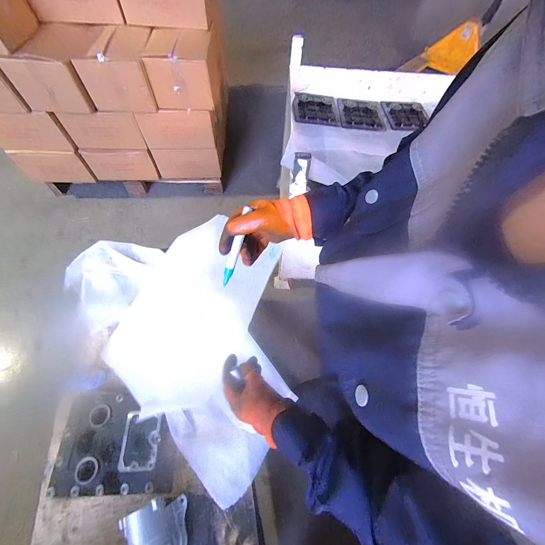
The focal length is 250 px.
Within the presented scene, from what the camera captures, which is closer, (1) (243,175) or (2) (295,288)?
(2) (295,288)

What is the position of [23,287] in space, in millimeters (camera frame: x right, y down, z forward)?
(-1369, 85, 1377)

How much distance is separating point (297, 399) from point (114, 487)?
46.8 cm

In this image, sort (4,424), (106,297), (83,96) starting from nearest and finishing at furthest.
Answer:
(106,297) → (4,424) → (83,96)

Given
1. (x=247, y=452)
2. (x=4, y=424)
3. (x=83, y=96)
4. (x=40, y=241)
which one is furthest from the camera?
(x=40, y=241)

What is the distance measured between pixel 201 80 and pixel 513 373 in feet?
5.16

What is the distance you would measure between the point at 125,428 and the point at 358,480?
0.62 m

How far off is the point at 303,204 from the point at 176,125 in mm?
1307

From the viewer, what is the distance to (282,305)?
1.29 m

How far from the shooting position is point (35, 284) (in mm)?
1418

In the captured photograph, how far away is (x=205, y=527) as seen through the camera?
548mm

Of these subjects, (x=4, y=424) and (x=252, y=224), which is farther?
(x=4, y=424)

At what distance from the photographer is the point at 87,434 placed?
24.39 inches

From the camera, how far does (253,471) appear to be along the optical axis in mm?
594

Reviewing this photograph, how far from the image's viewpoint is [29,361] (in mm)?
1194

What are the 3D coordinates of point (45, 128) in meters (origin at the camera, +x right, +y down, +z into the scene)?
(-1.192, -0.757, 1.315)

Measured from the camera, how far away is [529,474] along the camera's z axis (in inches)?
3.81

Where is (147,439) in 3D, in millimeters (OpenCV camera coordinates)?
(-306, 408, 613)

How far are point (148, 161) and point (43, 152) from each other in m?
0.56

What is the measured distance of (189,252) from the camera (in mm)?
719

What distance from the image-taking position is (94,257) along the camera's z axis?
2.863ft

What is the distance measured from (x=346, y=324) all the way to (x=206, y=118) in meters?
1.47
